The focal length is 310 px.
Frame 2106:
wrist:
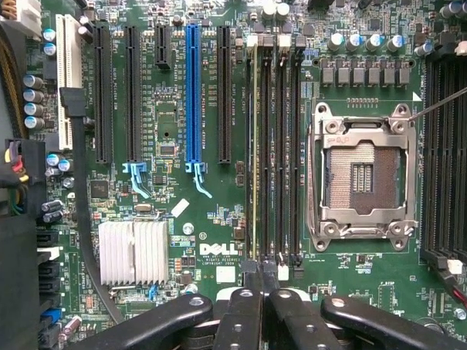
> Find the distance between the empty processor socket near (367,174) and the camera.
Approx. 21.3 centimeters
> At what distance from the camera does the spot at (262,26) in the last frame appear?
Approx. 21.1 centimeters
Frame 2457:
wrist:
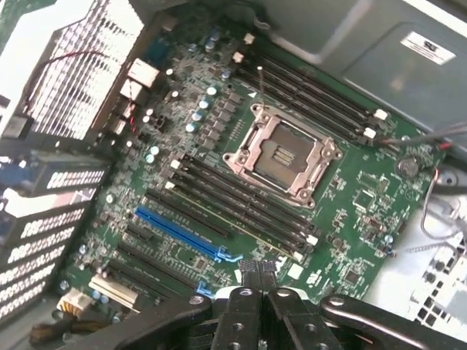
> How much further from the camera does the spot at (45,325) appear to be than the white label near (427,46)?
Approx. 5.5 centimeters
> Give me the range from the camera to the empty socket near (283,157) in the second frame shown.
Approx. 30.7 centimeters
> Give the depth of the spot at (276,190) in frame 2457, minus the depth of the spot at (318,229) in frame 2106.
9.4 centimeters
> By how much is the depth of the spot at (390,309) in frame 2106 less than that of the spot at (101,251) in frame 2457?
9.3 centimeters
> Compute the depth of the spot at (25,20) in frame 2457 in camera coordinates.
Approx. 15.5 centimeters
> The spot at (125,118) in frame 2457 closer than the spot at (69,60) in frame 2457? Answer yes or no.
No
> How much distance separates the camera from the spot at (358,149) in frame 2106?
Approx. 21.1 centimeters
